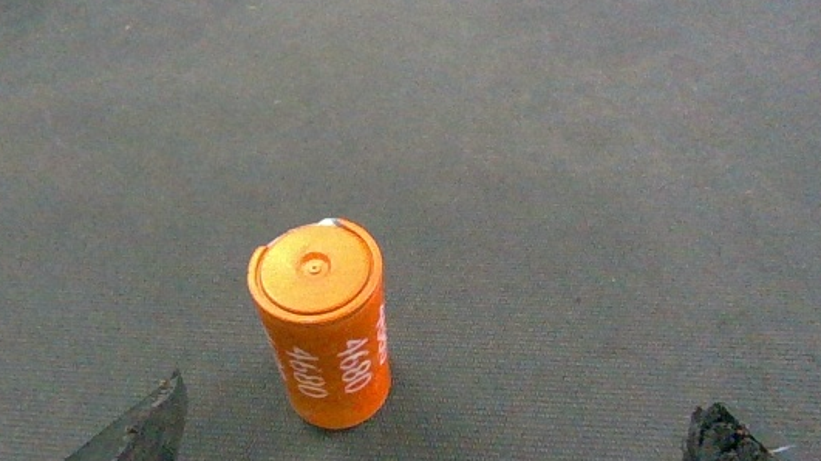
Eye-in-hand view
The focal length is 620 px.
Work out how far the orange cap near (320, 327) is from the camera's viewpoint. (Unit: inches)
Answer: Roughly 7.9 in
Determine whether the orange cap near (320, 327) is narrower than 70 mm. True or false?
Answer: True
